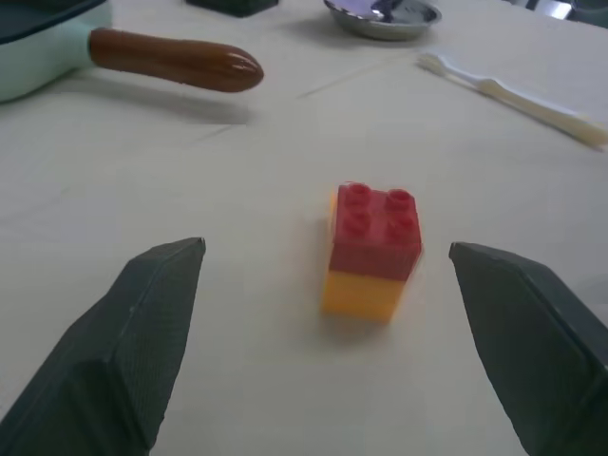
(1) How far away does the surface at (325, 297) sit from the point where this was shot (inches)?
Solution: around 6.5 in
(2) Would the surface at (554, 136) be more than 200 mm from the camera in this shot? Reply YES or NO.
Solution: YES
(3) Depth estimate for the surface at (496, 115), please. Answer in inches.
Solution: around 13.4 in
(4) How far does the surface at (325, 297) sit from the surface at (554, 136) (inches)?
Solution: around 11.1 in
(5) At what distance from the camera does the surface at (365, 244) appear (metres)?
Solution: around 0.141 m
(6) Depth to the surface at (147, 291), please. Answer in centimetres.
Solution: around 6.7 cm
